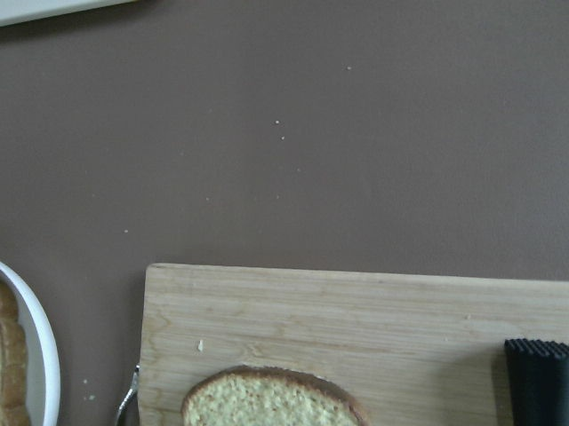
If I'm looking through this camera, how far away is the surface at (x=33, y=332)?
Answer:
Around 29 cm.
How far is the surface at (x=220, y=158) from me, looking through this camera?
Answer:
Around 27 cm.
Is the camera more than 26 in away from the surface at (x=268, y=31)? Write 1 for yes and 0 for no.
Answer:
0
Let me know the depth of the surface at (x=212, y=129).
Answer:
Around 28 cm.
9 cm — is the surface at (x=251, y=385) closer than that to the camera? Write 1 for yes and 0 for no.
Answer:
0
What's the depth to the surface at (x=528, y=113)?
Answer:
Around 23 cm.
